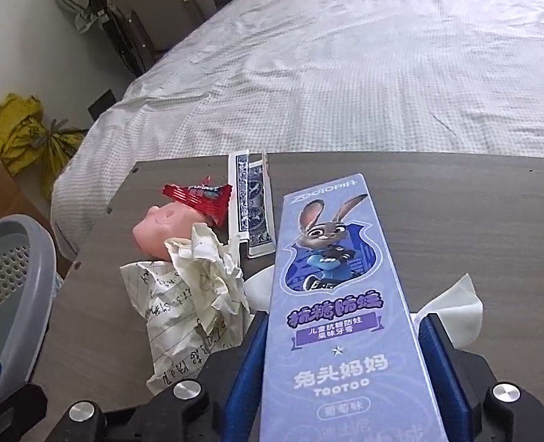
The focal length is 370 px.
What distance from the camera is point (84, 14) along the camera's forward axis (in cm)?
121.2

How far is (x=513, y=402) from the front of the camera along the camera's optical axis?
61 millimetres

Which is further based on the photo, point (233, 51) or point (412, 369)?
point (233, 51)

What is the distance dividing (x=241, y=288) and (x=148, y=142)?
1.491ft

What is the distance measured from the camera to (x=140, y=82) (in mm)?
776

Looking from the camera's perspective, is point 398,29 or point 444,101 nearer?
point 444,101

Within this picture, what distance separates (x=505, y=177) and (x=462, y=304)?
100 millimetres

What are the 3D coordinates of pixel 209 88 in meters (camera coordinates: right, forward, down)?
(-0.116, 0.613, -0.229)

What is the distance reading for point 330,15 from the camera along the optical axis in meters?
0.71

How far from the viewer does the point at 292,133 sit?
44.0cm

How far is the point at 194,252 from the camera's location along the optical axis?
0.545 ft

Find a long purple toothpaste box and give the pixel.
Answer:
[331, 306]

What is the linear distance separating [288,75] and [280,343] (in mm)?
525

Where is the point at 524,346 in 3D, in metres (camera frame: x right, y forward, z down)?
(0.110, 0.129, 0.057)

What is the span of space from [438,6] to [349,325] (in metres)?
0.78

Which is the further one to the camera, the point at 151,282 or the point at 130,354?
the point at 130,354

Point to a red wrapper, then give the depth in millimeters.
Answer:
(197,199), 227 millimeters

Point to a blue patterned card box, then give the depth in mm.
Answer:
(251, 204), 223 mm

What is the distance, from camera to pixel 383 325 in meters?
0.10

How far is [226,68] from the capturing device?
2.143ft

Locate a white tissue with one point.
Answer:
(458, 313)
